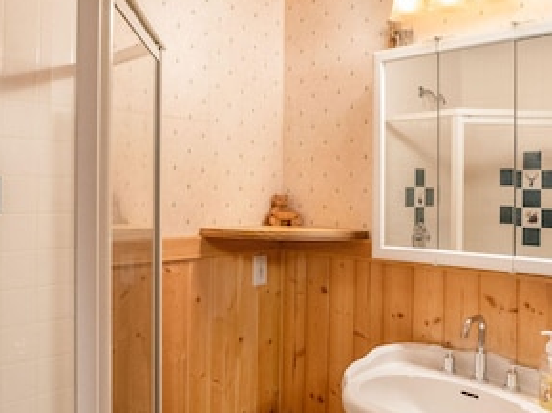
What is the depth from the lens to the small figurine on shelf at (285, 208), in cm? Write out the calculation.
Opposite edges: (264, 220), (302, 220)
Real size across the line of sight ~ 16.0 cm
Size in the image = 302 - 264 = 38 px
Focal length ~ 520 px
Distance = focal length * real size / size in the image = 520 * 16.0 / 38 = 218.9 cm
